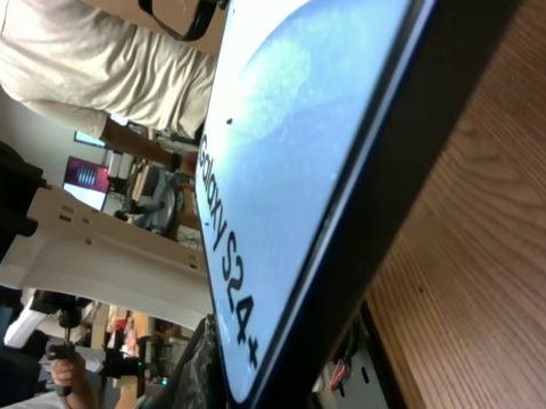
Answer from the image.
Question: Is the surface at (x=531, y=48) nearer than 100 mm to the camera or not? True or false?
Answer: False

Question: The surface at (x=511, y=50) and the surface at (x=79, y=223): which of them is farther from the lens?
Answer: surface at (x=511, y=50)

Question: What distance separates the surface at (x=536, y=53) from the camera in millimeters?
Answer: 325

Question: From where this photo was taken, how far away is the surface at (x=114, y=177) in millimeters?
Answer: 2376

Question: In the actual world, the surface at (x=506, y=105) is how far from the surface at (x=536, y=53) in millimeters?
Answer: 44

Question: Looking at this photo, is the surface at (x=150, y=350) or the surface at (x=506, y=105) farther from where the picture was taken?
Answer: surface at (x=150, y=350)

Question: Q: distance between the surface at (x=79, y=223) and the surface at (x=511, y=50) in millimeters?
Answer: 399

